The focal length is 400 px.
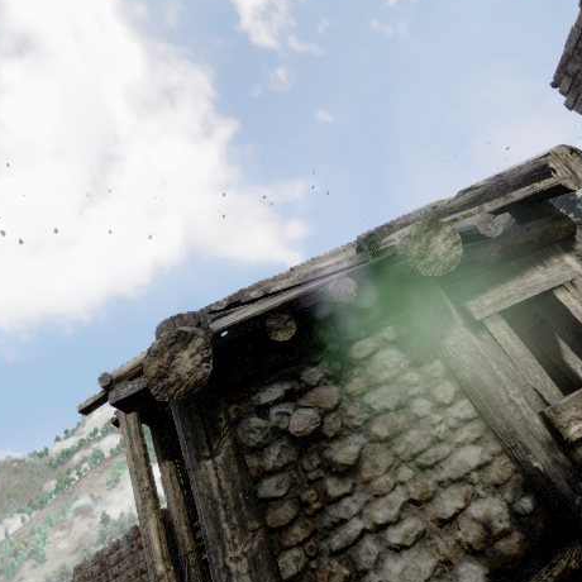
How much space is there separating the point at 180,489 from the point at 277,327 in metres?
8.18

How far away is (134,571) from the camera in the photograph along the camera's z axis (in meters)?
19.1

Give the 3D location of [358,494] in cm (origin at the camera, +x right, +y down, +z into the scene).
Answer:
(57, 169, 352)

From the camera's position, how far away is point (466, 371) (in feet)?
12.8

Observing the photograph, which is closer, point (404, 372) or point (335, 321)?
point (404, 372)

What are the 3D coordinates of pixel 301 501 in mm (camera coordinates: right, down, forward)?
(93, 1743, 3499)

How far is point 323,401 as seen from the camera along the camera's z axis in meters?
3.93

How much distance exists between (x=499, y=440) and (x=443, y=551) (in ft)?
3.37

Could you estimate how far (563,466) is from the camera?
3.45m

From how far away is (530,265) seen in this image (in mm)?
4773

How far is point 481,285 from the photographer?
468cm

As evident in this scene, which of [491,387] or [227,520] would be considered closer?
[227,520]

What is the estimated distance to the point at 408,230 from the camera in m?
3.88

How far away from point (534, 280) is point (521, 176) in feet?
4.43

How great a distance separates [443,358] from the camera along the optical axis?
4053mm

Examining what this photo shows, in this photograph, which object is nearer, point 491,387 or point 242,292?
point 491,387

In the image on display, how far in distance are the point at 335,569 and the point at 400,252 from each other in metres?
2.70

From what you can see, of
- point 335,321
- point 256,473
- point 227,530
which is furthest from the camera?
point 335,321

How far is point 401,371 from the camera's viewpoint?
4.05 m

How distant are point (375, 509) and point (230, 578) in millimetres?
1227

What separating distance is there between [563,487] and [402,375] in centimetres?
148

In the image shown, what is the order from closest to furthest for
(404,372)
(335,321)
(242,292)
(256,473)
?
(256,473), (404,372), (335,321), (242,292)

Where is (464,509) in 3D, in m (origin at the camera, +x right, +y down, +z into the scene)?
(1.42, 1.77, 3.44)
